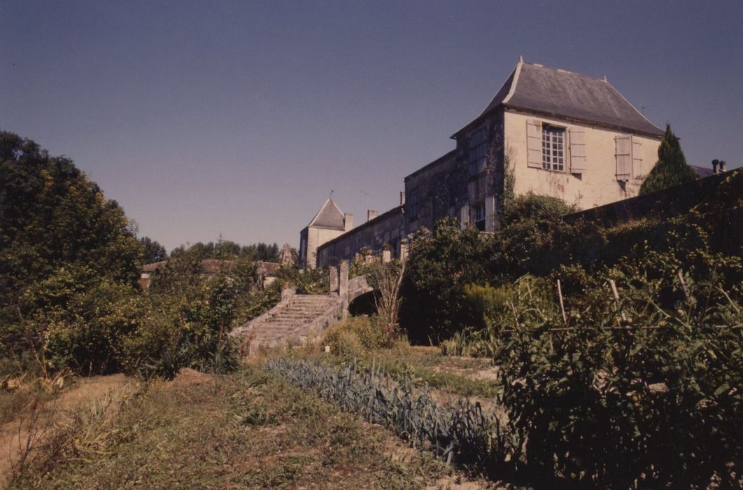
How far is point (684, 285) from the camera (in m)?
3.199
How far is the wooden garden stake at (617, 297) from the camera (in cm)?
341.7
